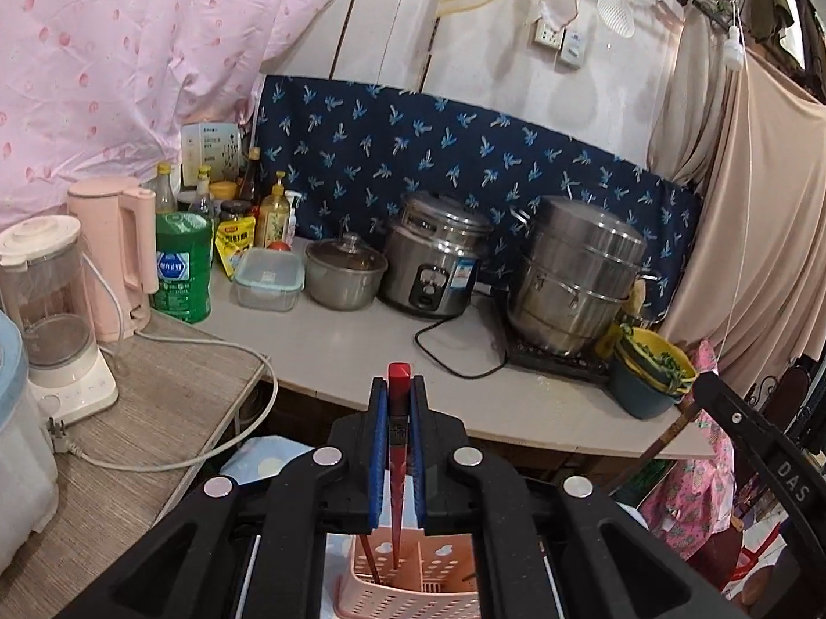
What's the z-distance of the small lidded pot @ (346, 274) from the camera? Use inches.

It's about 29.3 inches away.

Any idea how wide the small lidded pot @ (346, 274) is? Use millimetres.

Best guess: 172 millimetres.

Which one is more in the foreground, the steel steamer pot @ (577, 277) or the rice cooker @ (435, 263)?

The steel steamer pot is the nearer one.

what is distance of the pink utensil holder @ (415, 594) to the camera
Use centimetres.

Maybe 20.3 centimetres.

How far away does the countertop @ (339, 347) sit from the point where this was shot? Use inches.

That's 25.9 inches.

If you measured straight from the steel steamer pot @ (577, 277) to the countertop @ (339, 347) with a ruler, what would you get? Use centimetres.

roughly 49.0 centimetres

